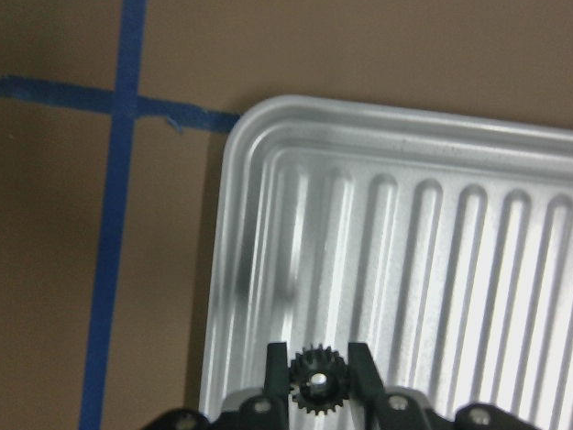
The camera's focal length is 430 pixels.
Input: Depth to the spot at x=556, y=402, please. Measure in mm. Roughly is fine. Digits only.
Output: 203
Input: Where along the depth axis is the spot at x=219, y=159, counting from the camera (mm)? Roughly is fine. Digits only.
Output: 188
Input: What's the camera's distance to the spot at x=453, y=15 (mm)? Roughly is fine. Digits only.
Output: 187
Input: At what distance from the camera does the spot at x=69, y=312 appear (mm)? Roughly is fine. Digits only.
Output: 191
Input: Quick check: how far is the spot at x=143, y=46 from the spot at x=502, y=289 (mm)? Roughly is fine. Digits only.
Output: 194
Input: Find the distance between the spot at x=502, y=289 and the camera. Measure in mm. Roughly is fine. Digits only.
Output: 196
